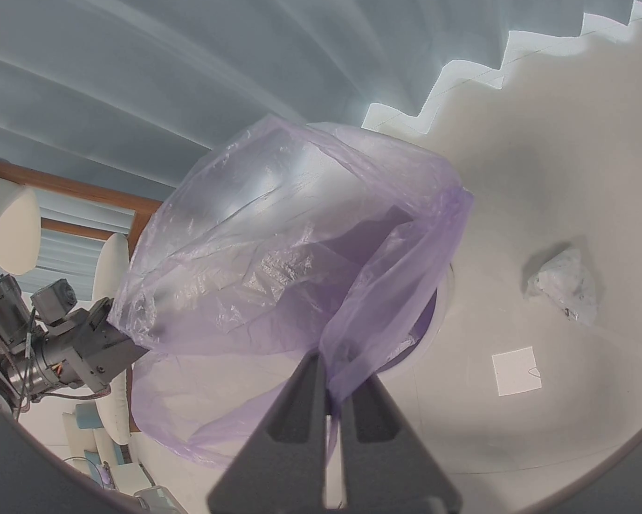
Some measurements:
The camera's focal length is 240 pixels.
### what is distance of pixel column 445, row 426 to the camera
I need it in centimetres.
38.2 cm

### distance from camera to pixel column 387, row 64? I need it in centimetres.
33.1 cm

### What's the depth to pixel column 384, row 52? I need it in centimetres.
30.4 cm

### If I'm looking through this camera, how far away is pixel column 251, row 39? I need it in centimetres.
29.4 cm

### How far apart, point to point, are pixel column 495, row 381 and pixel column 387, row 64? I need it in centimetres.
58.6 cm

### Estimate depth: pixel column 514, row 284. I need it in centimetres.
34.8 cm

